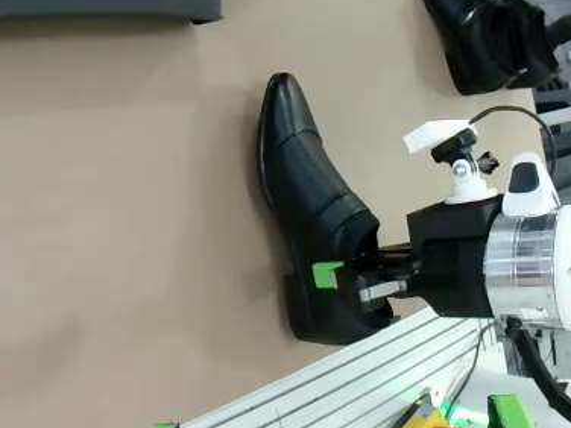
range to pixel (220, 368): 51 centimetres
pixel (561, 361) depth (from camera): 262 centimetres
additional distance pixel (204, 158) beyond pixel (5, 8): 17 centimetres
pixel (429, 102) depth (from camera): 75 centimetres
depth to pixel (328, 193): 51 centimetres
pixel (220, 368) ↔ pixel (429, 102) distance: 47 centimetres
pixel (321, 246) range from camera: 51 centimetres
3D dist pixel (204, 158) to pixel (561, 361): 273 centimetres
